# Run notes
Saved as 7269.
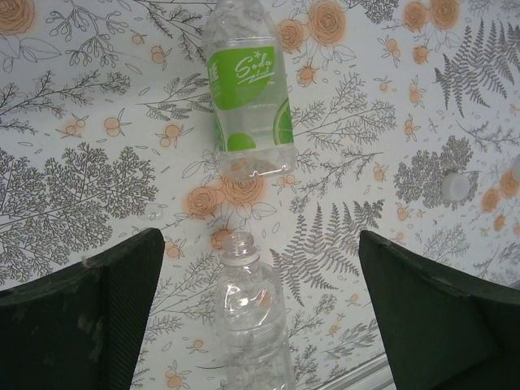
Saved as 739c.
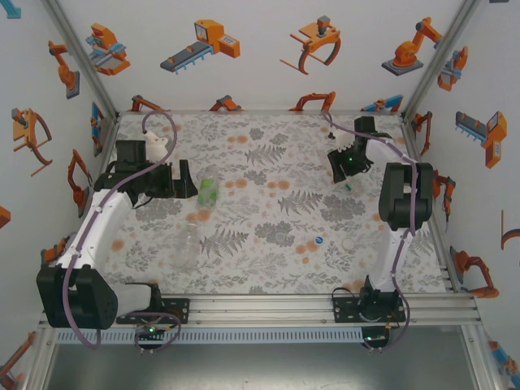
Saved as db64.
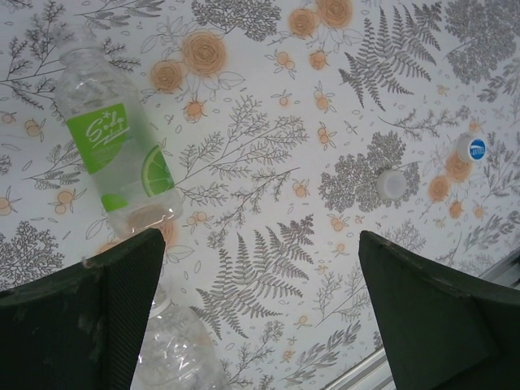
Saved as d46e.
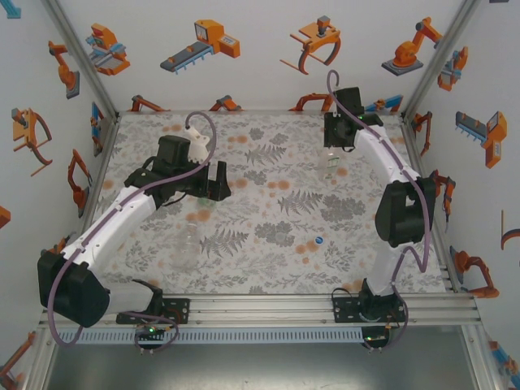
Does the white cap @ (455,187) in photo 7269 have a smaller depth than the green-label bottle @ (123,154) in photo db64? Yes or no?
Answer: no
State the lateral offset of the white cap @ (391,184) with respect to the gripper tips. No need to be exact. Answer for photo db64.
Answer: 6 in to the right
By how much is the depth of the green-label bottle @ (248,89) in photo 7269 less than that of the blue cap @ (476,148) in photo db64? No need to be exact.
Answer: 6 in
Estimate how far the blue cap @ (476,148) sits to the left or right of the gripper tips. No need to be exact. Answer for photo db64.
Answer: 10 in to the right
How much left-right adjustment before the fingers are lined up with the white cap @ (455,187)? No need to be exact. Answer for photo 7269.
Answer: 9 in to the right
